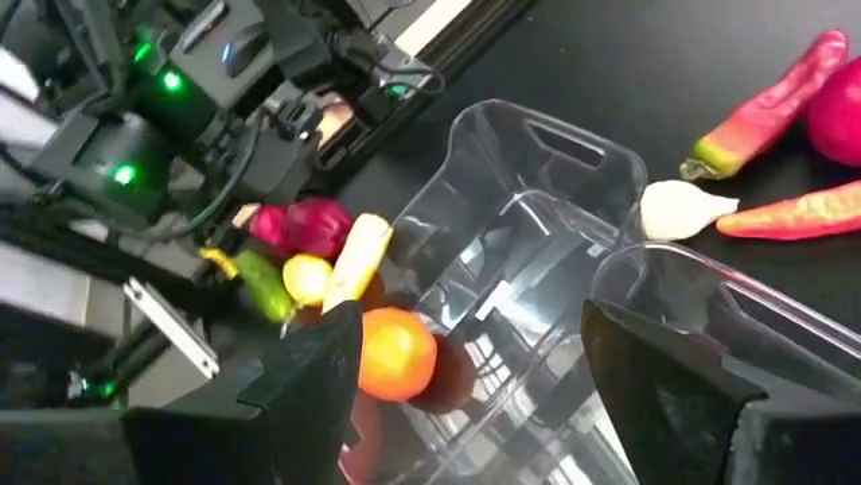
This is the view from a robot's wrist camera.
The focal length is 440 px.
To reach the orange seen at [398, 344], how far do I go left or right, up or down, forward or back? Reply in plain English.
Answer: It's 0.043 m left, 0.135 m down and 0.194 m forward.
